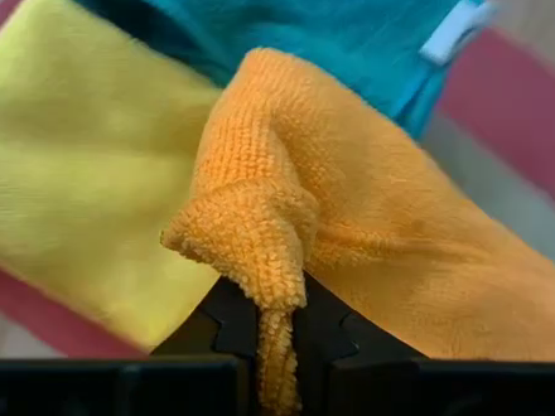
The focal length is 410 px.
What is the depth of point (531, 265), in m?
0.139
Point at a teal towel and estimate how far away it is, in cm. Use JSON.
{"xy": [332, 28], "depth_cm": 16.0}
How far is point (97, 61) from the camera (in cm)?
14.5
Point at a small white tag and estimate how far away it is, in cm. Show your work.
Pixel: (453, 30)
Opposite edges: (432, 61), (479, 2)
Size in the image = sqrt((479 - 432)^2 + (61 - 2)^2) = 75 px
Physical size: about 3.0 cm
Depth = focal length * physical size / size in the image = 410 * 3.0 / 75 = 16.4 cm
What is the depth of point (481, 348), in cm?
13.3
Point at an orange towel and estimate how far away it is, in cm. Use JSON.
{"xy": [380, 255], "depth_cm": 12.8}
